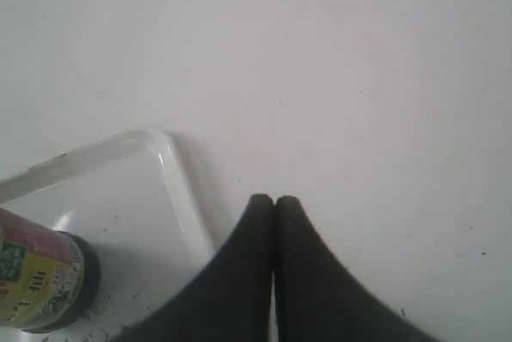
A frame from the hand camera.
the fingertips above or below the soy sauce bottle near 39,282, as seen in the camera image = above
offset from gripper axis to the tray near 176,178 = 7.6 cm left, 9.4 cm down
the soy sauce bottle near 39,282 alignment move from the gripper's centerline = 12.6 cm left, 9.2 cm down
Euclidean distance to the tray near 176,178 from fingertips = 23.7 cm
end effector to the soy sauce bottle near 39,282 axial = 8.6 cm
